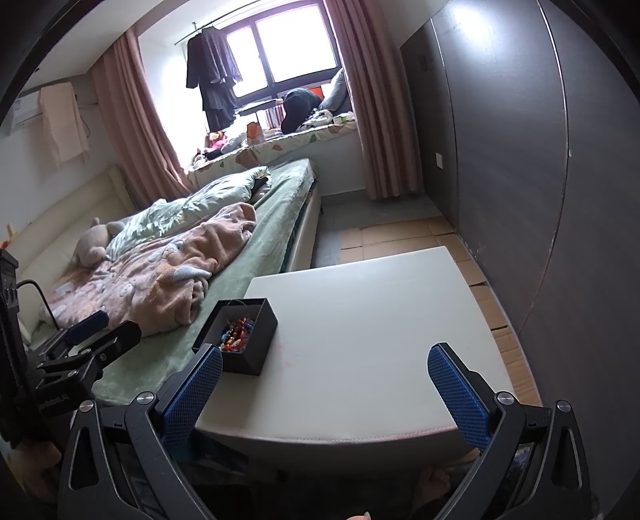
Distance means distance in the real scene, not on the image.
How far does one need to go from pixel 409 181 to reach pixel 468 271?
961 mm

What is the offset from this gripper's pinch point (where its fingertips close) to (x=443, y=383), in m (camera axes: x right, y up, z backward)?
(0.050, -0.009, 0.040)

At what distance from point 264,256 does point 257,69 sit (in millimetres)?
2627

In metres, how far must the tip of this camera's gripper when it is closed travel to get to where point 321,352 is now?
0.242

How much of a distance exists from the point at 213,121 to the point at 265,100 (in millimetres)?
717

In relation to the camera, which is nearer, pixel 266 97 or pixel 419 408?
pixel 419 408

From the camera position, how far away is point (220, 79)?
1.543m

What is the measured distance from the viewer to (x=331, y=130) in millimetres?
1585

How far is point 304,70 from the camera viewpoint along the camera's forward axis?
1963mm

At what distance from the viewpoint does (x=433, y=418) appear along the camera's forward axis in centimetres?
23.0

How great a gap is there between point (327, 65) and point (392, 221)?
6.439ft

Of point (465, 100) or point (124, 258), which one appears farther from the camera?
point (124, 258)

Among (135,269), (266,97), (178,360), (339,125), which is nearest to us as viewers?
(178,360)

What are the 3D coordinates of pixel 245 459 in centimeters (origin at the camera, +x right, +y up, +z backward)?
(-15.8, -37.4, -37.8)

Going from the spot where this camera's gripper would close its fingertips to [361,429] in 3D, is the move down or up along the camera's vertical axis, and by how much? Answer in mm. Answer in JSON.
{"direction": "down", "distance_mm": 143}

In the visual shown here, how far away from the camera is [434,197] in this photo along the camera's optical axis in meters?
1.537

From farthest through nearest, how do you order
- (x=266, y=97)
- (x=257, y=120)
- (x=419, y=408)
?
1. (x=266, y=97)
2. (x=257, y=120)
3. (x=419, y=408)

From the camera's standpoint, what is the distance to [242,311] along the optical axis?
422mm

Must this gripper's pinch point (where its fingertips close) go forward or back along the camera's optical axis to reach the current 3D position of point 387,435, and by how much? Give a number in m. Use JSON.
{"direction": "forward", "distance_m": 0.101}

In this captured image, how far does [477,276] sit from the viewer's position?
0.956 metres

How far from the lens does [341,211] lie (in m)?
1.830

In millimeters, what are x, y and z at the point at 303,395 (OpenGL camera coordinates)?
(-28, -162, -305)

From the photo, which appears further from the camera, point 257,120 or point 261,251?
point 257,120

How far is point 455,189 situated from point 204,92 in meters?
2.190

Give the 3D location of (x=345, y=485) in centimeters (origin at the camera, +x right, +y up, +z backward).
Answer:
(5.6, -55.0, -46.8)

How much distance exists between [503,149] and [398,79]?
1085 millimetres

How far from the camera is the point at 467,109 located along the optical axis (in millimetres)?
701
